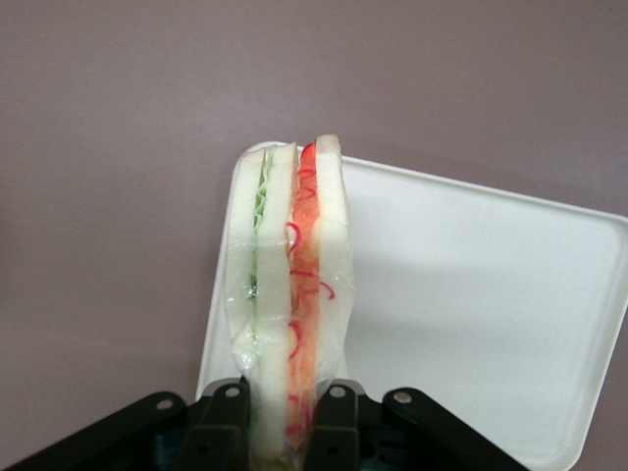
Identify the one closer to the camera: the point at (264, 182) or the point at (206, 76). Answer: the point at (264, 182)
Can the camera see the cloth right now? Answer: no
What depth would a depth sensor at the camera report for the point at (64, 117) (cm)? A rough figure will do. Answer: 31 centimetres
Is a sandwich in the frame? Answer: yes
